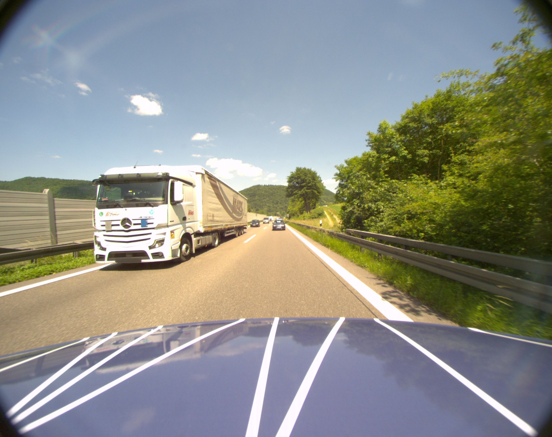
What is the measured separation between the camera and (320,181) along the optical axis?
56.5m

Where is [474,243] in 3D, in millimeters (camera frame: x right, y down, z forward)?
(4133, 483, 4060)

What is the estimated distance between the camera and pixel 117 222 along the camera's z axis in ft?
20.1

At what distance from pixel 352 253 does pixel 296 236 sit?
972cm

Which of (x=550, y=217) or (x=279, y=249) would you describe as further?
(x=279, y=249)

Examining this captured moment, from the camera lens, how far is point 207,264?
7.47m

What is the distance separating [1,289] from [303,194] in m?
54.0

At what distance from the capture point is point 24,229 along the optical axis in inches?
290

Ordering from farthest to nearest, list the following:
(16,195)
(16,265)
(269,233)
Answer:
(269,233)
(16,195)
(16,265)

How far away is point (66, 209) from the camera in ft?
29.0

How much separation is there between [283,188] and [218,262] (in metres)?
51.8

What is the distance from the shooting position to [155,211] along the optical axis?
6169 mm

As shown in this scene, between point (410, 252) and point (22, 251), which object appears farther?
point (22, 251)

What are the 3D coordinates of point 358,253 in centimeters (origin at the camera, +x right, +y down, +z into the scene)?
(318, 126, 758)

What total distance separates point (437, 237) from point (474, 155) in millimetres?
10389

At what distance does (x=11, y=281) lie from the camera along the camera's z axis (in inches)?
210

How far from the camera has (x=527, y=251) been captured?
341 cm

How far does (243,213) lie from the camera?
1970 cm

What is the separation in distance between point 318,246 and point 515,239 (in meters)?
7.90

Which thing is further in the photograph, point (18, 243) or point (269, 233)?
point (269, 233)

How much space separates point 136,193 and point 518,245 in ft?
35.6

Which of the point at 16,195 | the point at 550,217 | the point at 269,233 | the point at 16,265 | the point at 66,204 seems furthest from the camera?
the point at 269,233

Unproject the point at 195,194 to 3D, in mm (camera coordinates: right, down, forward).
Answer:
(-3573, -1140, 8500)
